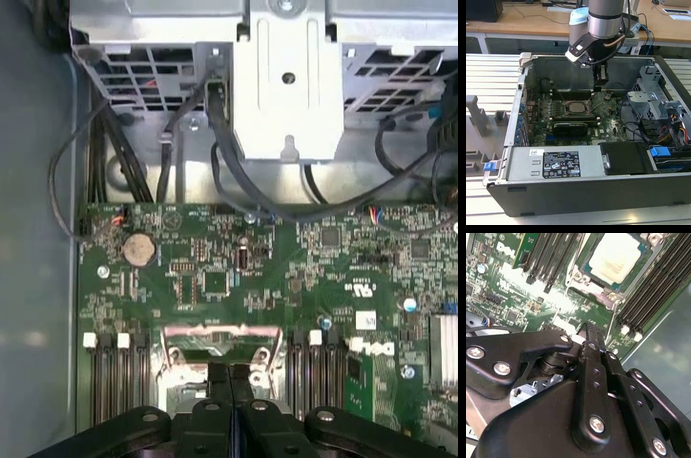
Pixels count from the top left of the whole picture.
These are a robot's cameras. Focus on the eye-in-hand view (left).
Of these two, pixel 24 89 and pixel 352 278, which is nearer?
pixel 24 89

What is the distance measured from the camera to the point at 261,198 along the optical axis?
0.20 meters

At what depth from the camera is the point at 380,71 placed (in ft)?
0.66

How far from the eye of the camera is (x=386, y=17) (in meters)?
0.17

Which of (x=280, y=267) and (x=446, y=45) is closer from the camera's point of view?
(x=446, y=45)

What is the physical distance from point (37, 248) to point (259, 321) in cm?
13.8

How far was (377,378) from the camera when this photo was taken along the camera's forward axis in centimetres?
24.5

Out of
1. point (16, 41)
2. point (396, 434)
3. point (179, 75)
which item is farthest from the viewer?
point (179, 75)

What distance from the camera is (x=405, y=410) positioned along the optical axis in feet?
0.80

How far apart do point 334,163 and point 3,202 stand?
0.668ft

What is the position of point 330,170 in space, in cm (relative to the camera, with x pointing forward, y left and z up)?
(26.4, -6.9, 3.9)

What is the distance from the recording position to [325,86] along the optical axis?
168 millimetres

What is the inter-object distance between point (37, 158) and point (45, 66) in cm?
5.2

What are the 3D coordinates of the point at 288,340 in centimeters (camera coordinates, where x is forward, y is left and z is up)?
(24.2, -3.8, -7.1)

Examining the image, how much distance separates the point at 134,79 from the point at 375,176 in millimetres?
170

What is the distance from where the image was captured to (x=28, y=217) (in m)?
0.18

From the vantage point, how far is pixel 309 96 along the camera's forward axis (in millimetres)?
168

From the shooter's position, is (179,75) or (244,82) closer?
(244,82)

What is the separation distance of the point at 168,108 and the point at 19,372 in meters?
0.18

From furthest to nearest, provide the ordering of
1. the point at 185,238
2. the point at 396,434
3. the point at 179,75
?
the point at 185,238
the point at 179,75
the point at 396,434

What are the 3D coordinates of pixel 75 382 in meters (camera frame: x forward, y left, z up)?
(0.234, 0.098, -0.098)

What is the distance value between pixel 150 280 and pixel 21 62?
13.9 centimetres

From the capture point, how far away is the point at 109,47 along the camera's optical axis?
0.555ft
